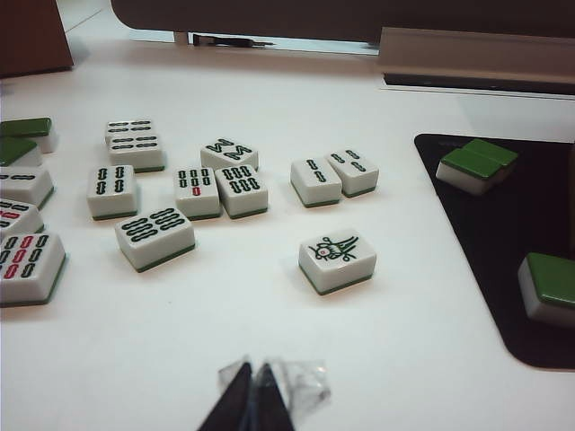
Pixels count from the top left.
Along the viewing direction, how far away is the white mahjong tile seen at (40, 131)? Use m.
0.379 m
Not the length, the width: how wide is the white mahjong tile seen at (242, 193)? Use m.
0.037 m
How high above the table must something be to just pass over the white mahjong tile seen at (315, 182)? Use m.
0.022 m
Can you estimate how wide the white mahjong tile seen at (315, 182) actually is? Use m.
0.041 m
